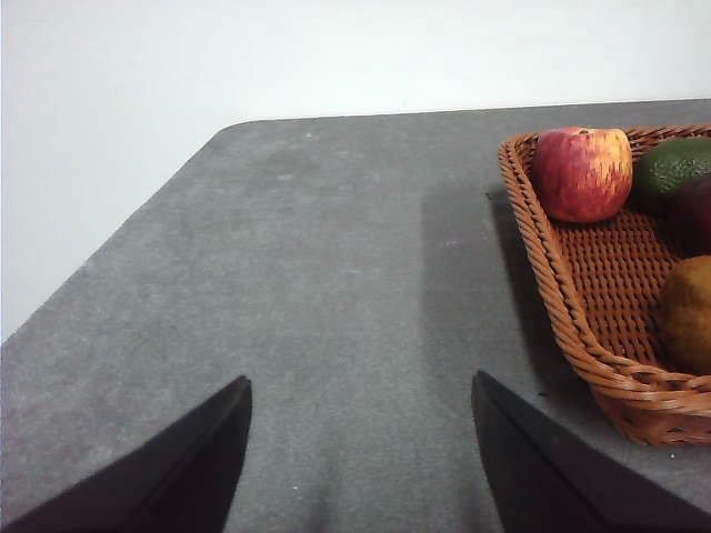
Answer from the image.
Determine the vertical component, in the gripper camera image, of the green fruit near (x=671, y=167)'s offset from the gripper's pointing line. Tell me briefly.
Estimate: 1.1 cm up.
Please say if the yellow-brown fruit near (x=688, y=313) is on the left or right of the tool. Tell me briefly.
My answer: right.
What's the lateral misalignment of the basket near (x=556, y=267) relative to the jaws? Tell me briefly.
That's 9.8 cm right.
After going 28 cm forward, am I still short of the yellow-brown fruit near (x=688, y=313)? Return a boolean.
false
Does the green fruit near (x=671, y=167) appear on the left or right relative to the tool tip? Tell me briefly.
Should be right.
Question for the scene: gripper goes 7 cm ahead in its facing direction — is the basket near (x=556, y=267) still beyond it? Return a boolean.
true
Is the green fruit near (x=671, y=167) beyond where the jaws end up after a 41 cm advance along their pointing direction? Return a boolean.
false
